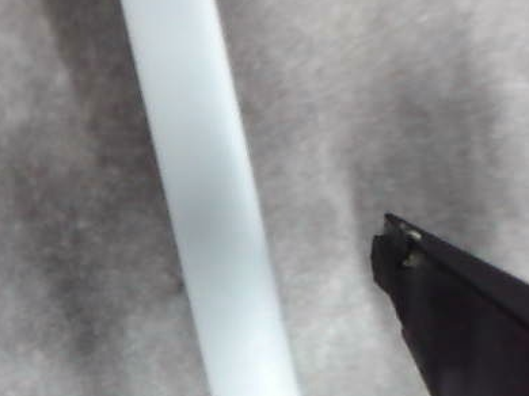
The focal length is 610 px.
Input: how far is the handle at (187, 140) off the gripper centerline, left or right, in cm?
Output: right 0.2 centimetres
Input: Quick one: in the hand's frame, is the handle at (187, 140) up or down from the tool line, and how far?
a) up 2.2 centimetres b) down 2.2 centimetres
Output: a)
